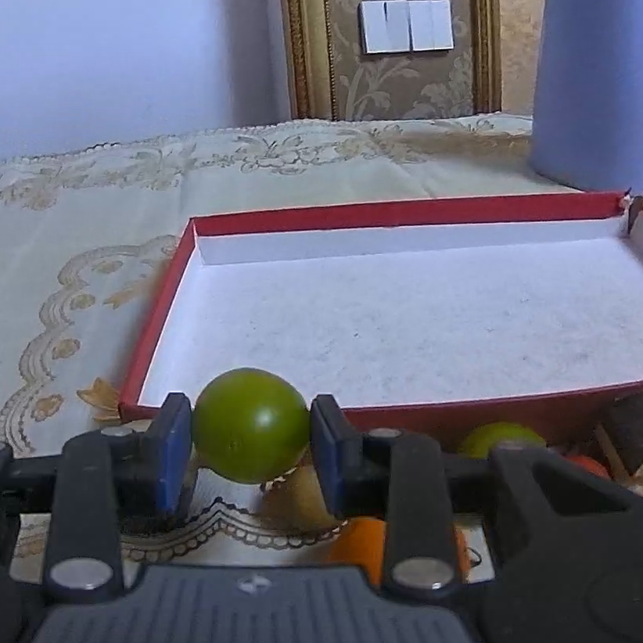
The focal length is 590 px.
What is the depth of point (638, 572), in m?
0.051
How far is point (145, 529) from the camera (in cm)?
20.2
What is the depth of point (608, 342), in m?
0.268
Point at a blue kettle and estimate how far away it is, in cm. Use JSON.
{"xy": [611, 121], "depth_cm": 42.1}
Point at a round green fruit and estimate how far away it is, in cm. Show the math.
Pixel: (250, 421)
Endpoints: (250, 368), (250, 483)
Size in pixels = 483 - 368 = 115 px
Actual size ≈ 3.1 cm
Distance from the camera = focal length × actual size / size in pixels = 590 × 3.1 / 115 = 15.9 cm
